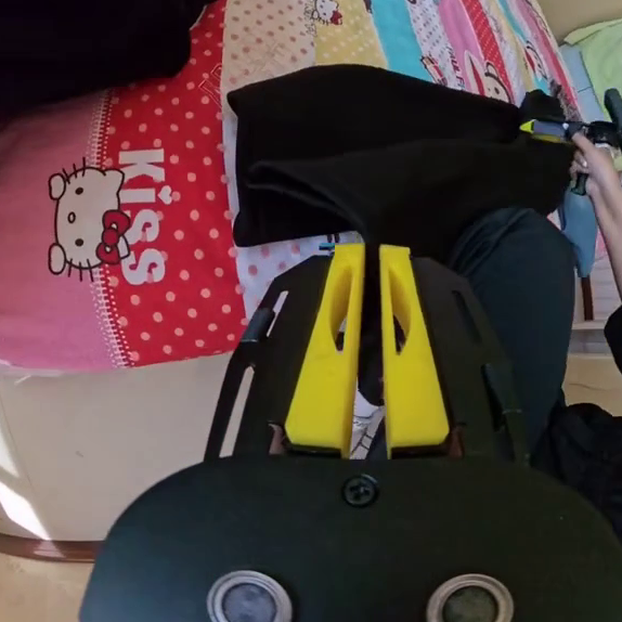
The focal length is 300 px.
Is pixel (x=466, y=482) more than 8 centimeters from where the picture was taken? no
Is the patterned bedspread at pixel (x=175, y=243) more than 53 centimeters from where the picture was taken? no
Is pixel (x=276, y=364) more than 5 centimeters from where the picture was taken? yes
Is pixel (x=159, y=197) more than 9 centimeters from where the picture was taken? yes
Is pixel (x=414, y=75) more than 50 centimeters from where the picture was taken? no
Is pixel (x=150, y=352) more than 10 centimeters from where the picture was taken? yes
